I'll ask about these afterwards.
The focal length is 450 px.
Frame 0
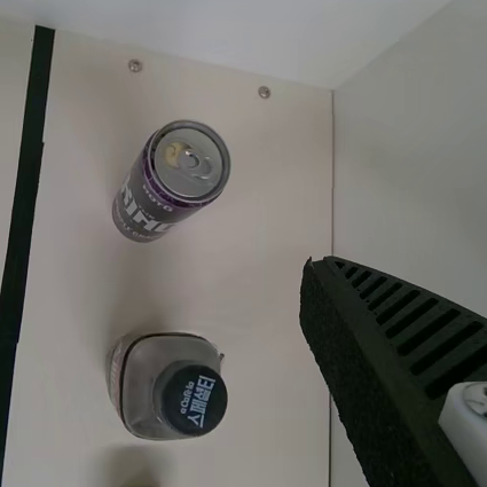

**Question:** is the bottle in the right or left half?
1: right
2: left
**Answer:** 2

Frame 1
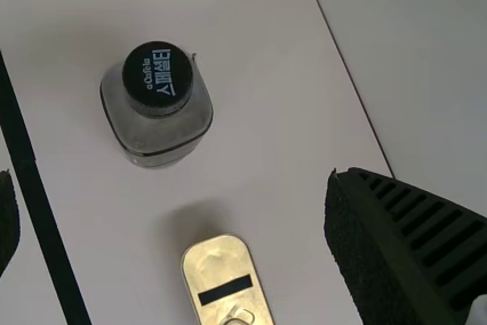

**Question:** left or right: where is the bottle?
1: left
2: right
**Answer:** 1

